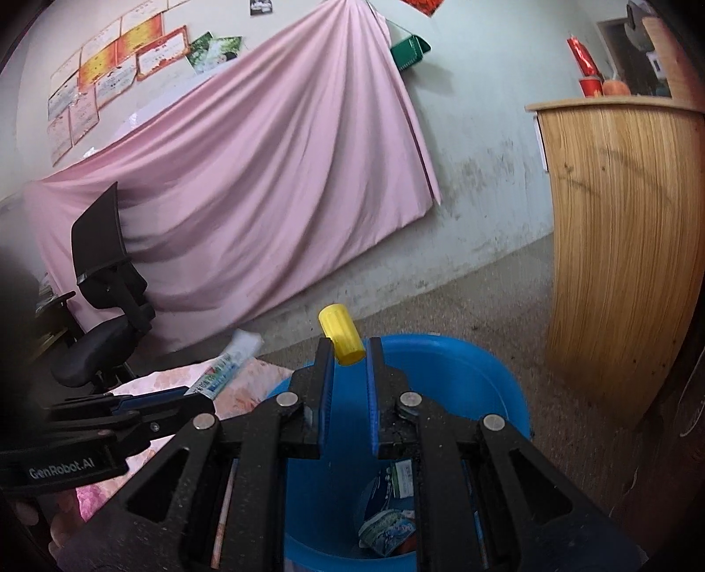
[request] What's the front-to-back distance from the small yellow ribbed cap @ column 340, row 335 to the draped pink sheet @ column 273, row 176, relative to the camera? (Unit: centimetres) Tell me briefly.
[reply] The draped pink sheet @ column 273, row 176 sits 81.5 cm further back.
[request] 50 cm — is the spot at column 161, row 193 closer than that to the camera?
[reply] no
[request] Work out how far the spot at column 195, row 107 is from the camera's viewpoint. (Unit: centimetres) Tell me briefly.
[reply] That's 76.9 cm.
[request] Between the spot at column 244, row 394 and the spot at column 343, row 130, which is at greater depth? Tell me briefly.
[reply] The spot at column 343, row 130 sits farther back.
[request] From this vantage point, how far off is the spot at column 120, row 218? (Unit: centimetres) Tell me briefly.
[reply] 82.5 cm.
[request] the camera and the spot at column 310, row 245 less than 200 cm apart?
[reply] yes
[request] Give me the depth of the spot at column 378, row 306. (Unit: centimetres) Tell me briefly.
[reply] The camera is 125.9 cm from the spot at column 378, row 306.
